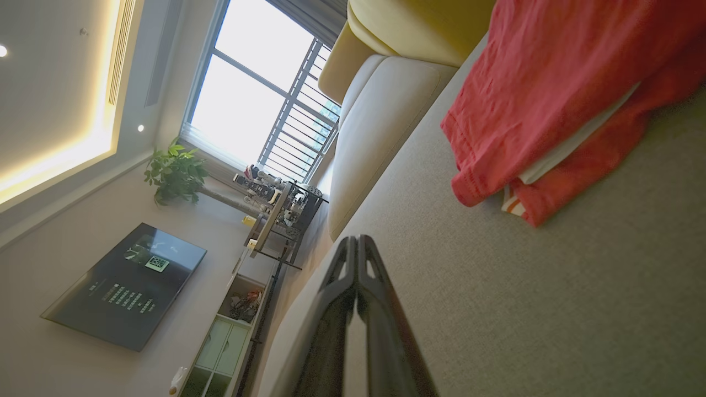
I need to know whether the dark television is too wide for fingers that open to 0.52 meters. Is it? Yes.
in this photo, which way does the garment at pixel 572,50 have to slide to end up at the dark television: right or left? Left.
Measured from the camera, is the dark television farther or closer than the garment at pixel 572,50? Farther.
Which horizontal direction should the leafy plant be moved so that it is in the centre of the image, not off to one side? Right.
